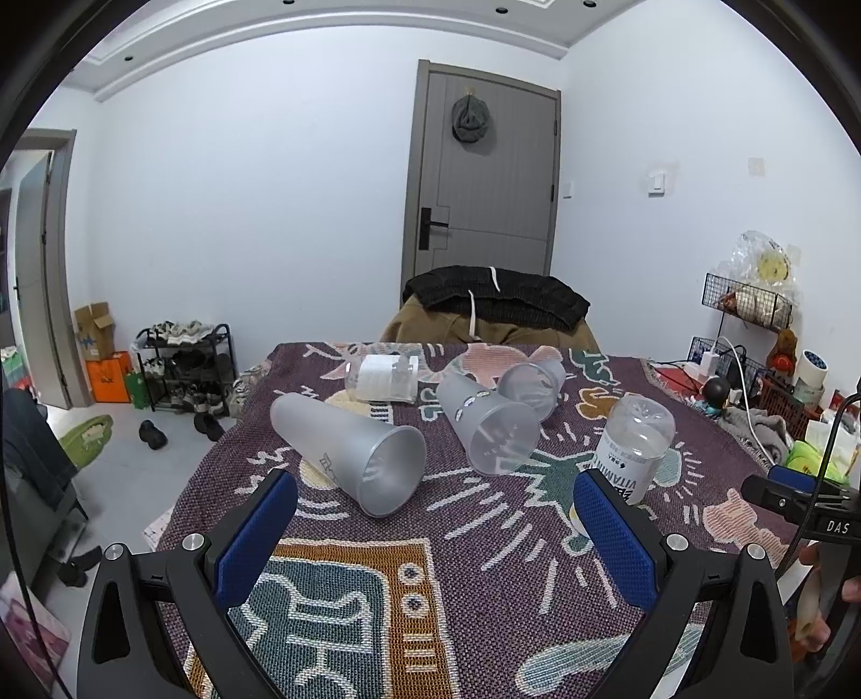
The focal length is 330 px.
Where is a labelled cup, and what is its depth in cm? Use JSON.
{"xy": [533, 384], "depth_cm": 42.8}
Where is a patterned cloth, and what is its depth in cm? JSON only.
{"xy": [477, 591], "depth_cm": 20.9}
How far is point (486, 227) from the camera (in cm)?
168.7
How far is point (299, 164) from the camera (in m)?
1.378
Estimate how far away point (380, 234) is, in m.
1.618
